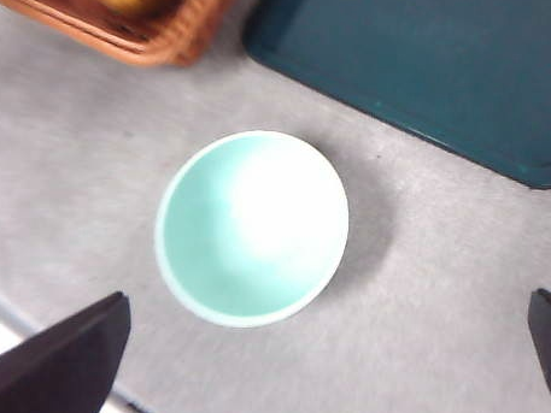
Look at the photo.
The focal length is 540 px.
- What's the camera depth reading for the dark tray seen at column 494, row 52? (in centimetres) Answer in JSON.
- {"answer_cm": 38.7}
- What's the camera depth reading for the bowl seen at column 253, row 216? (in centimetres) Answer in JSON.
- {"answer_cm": 38.4}
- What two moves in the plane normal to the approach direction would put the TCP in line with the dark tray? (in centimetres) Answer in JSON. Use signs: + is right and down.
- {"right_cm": 11.7, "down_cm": -1.5}
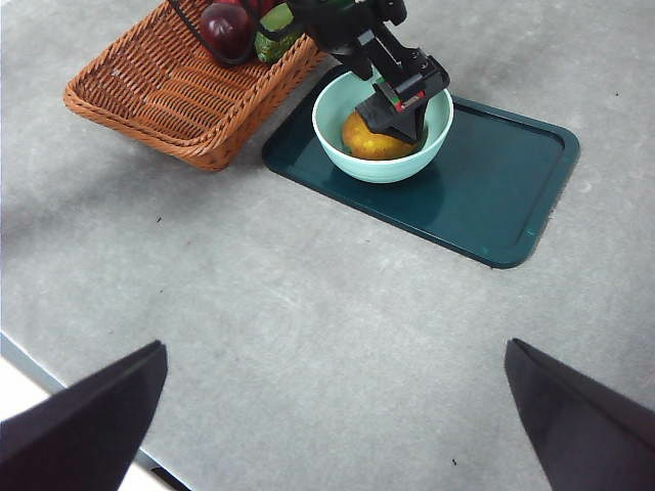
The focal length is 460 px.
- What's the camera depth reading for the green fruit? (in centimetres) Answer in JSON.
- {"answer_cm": 47.2}
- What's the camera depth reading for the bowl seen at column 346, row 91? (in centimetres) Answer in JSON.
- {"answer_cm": 42.6}
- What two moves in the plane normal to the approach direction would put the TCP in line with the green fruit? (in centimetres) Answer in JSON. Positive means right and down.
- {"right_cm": -6.7, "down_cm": -8.5}
